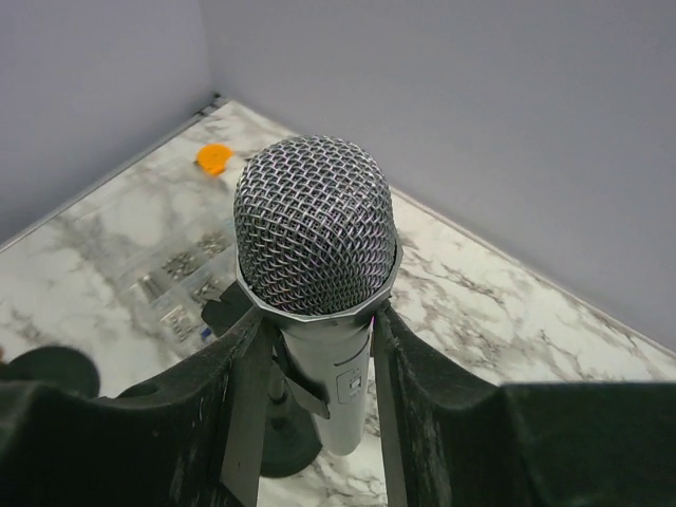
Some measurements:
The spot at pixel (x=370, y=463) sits 455 mm from the camera.
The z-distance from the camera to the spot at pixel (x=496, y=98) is 498 mm.
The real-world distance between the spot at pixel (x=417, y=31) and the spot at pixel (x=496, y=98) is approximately 126 mm.
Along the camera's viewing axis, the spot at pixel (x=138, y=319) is 513 mm out.
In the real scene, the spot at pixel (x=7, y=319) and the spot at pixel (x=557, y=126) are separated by 691 mm, point to point.
